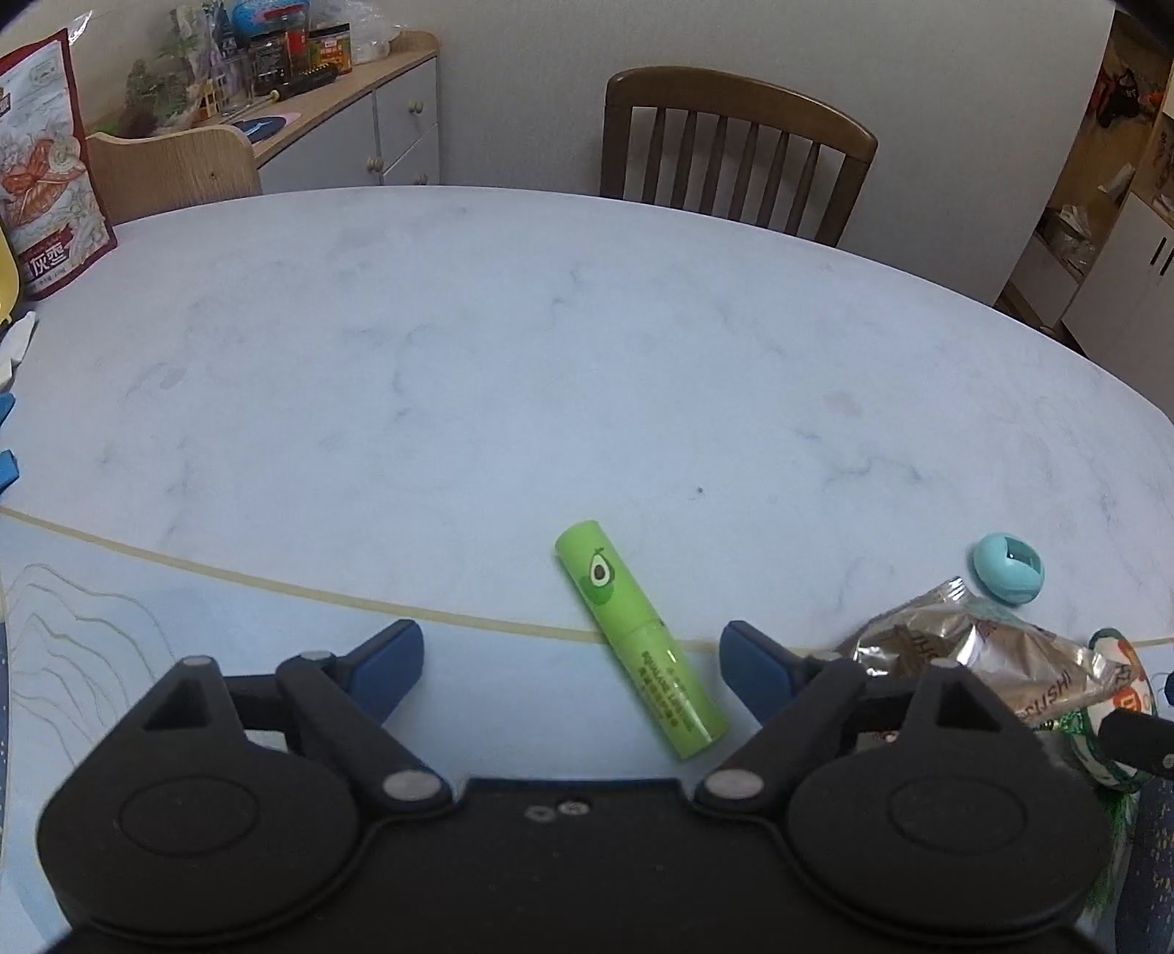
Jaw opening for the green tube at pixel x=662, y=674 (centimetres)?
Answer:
1.7
